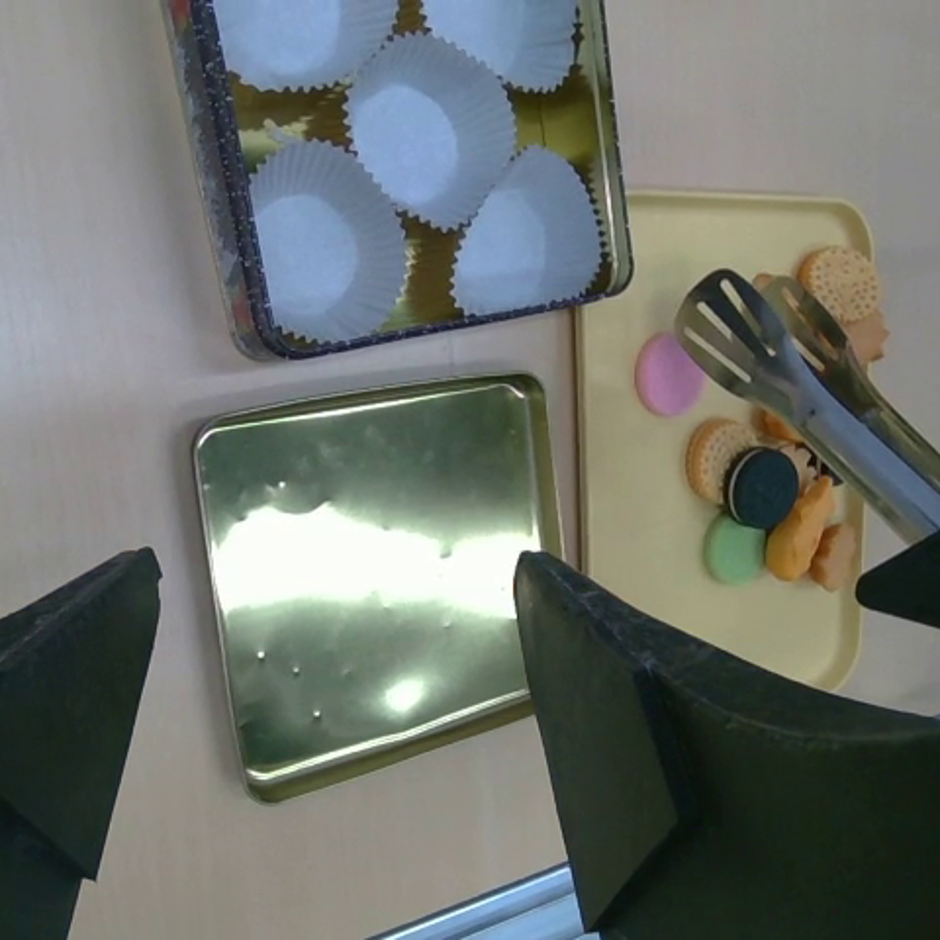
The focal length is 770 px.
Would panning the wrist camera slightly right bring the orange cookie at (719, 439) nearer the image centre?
yes
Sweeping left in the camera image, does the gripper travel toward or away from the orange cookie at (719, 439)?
away from
